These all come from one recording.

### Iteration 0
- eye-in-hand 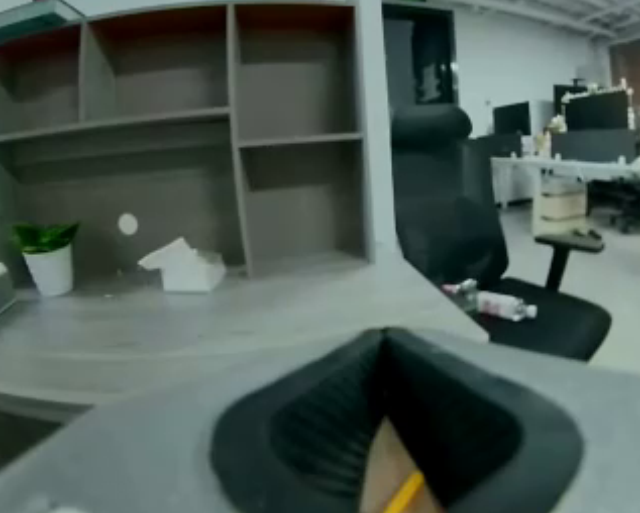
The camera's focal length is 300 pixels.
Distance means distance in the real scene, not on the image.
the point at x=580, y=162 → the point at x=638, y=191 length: 129.4 cm
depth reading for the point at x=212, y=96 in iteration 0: 60.3 cm

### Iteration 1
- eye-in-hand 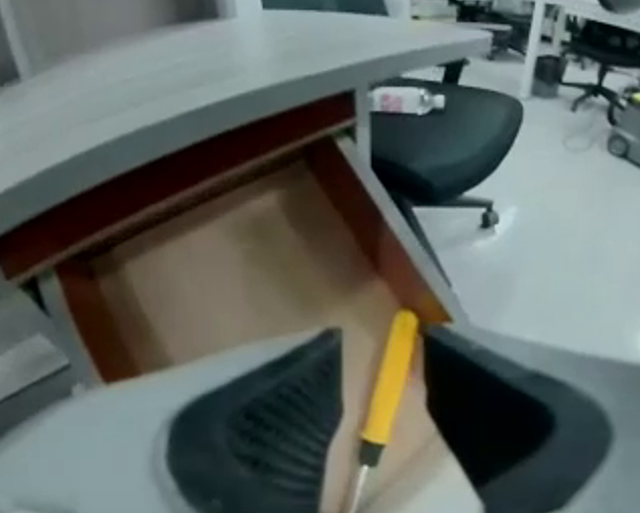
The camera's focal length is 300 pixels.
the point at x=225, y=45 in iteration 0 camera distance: 56.6 cm

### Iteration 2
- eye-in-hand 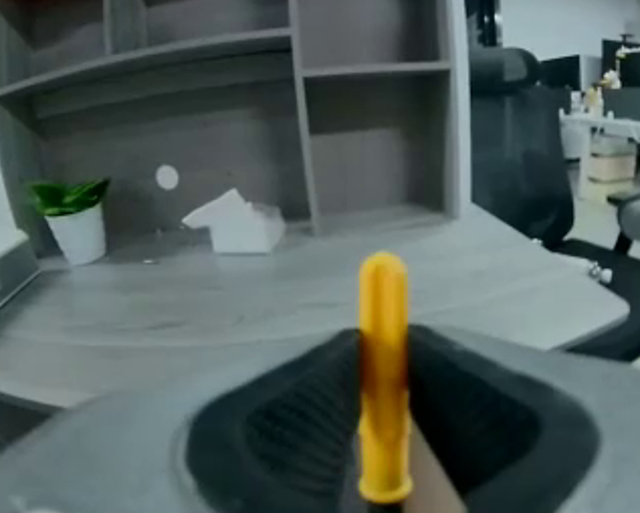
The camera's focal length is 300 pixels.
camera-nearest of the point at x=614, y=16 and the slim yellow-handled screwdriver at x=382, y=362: the slim yellow-handled screwdriver at x=382, y=362
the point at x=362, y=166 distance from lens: 58.2 cm
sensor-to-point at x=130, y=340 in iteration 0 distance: 44.0 cm
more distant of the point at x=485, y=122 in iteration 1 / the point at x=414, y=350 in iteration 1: the point at x=485, y=122 in iteration 1
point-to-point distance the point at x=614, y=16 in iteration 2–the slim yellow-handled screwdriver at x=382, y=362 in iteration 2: 488.0 cm
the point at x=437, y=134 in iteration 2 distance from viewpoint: 50.1 cm
